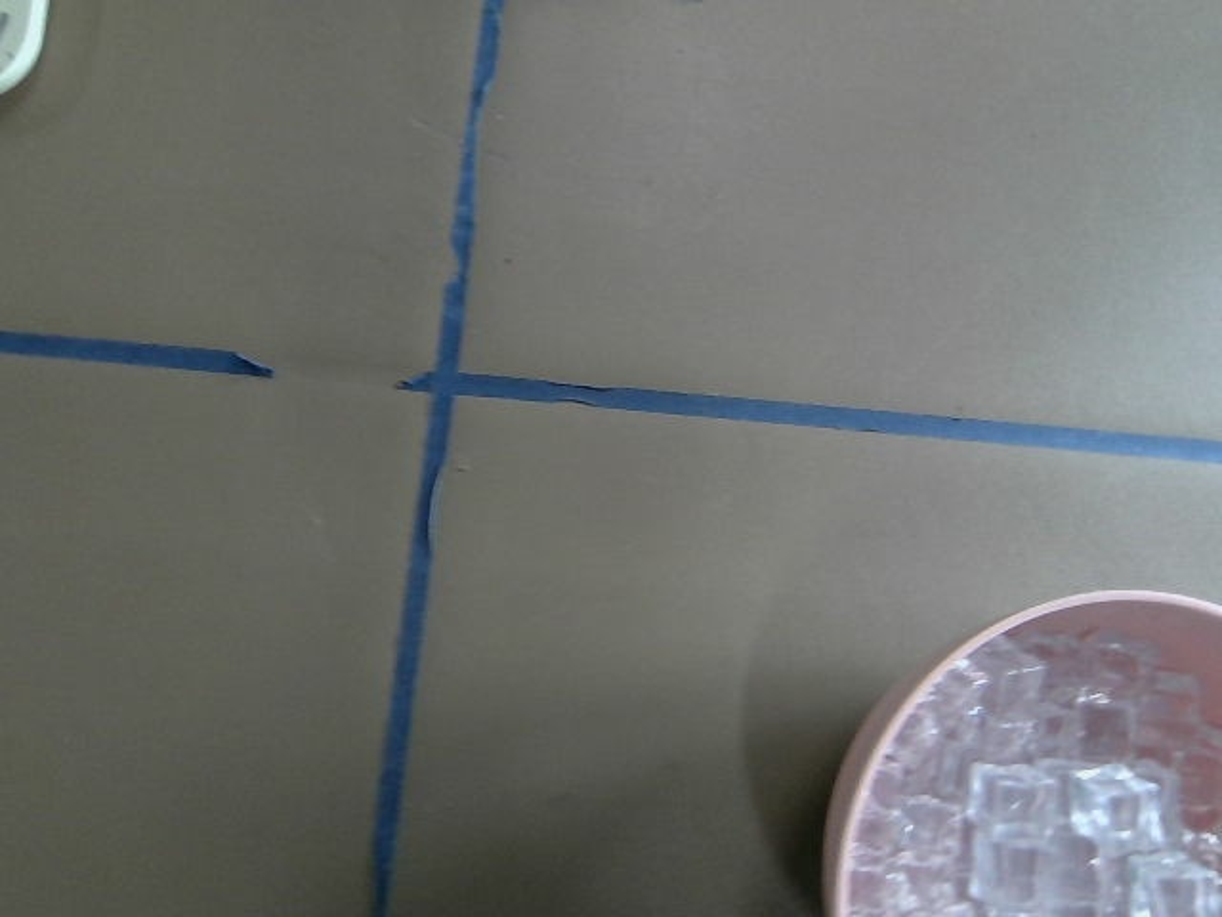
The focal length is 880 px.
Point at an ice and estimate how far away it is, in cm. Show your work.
Position in the image: (1117, 803)
Edge pixels: (1107, 764), (1125, 852)
Apparent span = sqrt((1125 - 1107)^2 + (852 - 764)^2) = 90 px
Real span: about 3.2 cm
Depth = focal length * real span / apparent span = 880 * 3.2 / 90 = 31.3 cm
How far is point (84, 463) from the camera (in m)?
0.373
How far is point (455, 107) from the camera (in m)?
0.404
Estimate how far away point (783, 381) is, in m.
0.398
